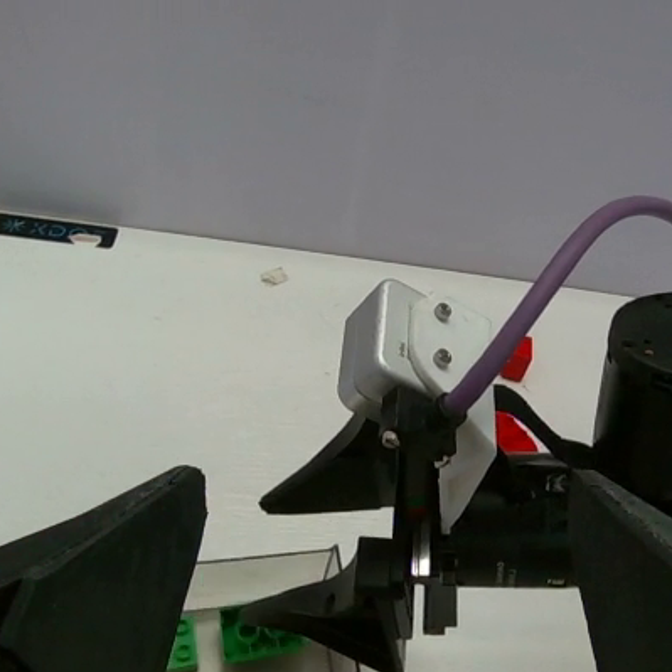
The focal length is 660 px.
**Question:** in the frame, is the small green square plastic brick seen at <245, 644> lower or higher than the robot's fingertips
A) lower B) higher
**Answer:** A

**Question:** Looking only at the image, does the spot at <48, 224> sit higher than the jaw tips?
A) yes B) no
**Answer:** A

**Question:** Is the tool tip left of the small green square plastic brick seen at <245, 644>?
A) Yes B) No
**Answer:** B

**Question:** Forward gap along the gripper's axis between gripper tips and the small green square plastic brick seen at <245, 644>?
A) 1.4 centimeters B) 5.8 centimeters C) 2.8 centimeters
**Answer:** B

